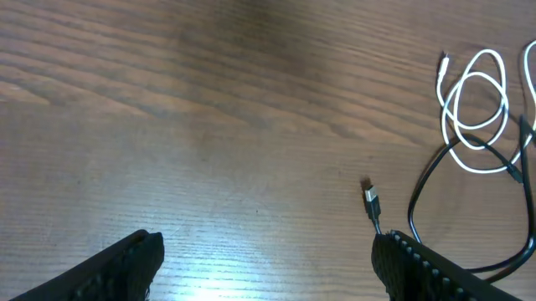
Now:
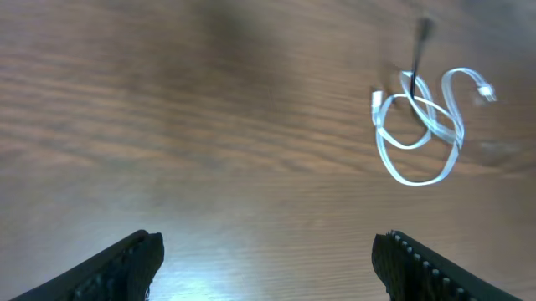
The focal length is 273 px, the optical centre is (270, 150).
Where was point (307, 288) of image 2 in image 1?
[347, 258]
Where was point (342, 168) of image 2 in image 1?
[395, 139]
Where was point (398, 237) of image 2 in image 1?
on the gripper
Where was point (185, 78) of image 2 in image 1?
[237, 30]
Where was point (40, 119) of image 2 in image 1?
[95, 65]
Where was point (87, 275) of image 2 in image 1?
on the gripper
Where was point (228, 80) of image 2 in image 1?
[281, 35]
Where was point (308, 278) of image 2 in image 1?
[349, 249]
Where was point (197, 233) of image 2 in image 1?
[241, 193]
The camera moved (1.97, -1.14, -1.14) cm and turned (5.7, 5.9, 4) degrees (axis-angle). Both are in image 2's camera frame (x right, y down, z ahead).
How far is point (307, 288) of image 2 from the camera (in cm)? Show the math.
Same point in image 1: (347, 258)
Lens distortion: small
With the camera's turn undone = (347, 258) rotated by (-5.7, -5.9, -4) degrees = (328, 283)
Shift in x = 328 - 307 = 21 px
Pixels from centre = 328 - 270 = 58 px
Depth = (focal length * move right - pixels from centre * move ahead) / shift = (273 * 1.97 - 58 * (-1.14)) / 21 = (537.81 - (-66.12)) / 21 = 603.93 / 21 = 28.8 cm
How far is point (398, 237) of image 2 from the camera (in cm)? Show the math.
Same point in image 1: it moves with the camera, so can't triangulate
Estimated depth: about 8.9 cm
